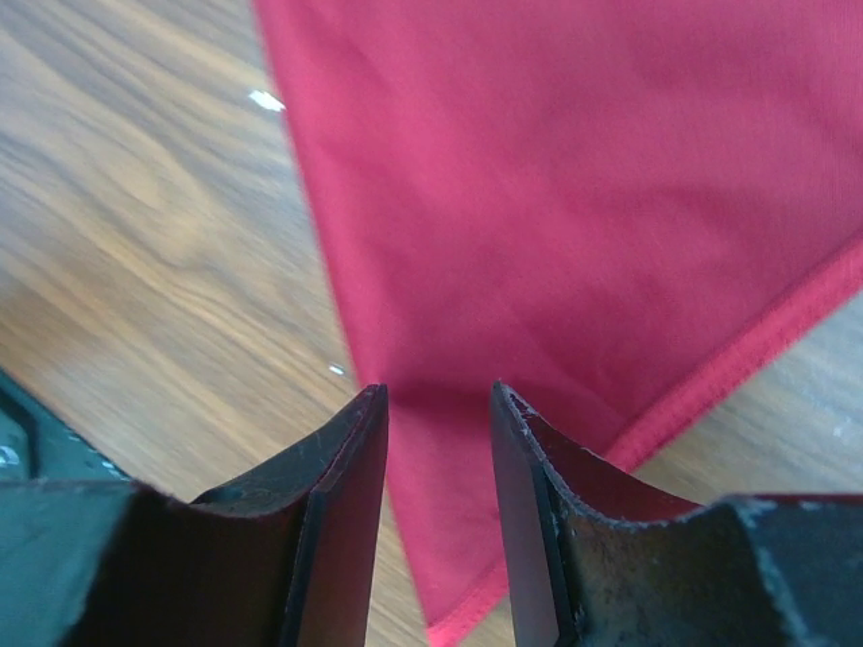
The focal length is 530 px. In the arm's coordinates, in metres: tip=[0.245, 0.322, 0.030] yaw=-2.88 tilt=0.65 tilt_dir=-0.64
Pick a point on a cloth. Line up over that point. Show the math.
Cloth: at (588, 202)
Where the gripper would land: (456, 376)
Gap right in the picture ≈ 0.034 m
Gap up in the picture ≈ 0.054 m
Picture right, in the arm's axes = (cos(yaw), sin(yaw)) = (cos(-2.88), sin(-2.88)) = (-0.966, -0.259)
Picture up, in the arm's axes = (-sin(yaw), cos(yaw)) = (0.259, -0.966)
Move = gap right * picture right + gap up * picture up = 0.034 * (-0.966, -0.259) + 0.054 * (0.259, -0.966) = (-0.019, -0.061) m
Target = tip + move = (0.245, 0.322) + (-0.019, -0.061) = (0.226, 0.261) m
Distance to move = sqrt((-0.019)^2 + (-0.061)^2) = 0.064 m
Lined up before the move (within 0.02 m)? 0.064 >= 0.02, so no
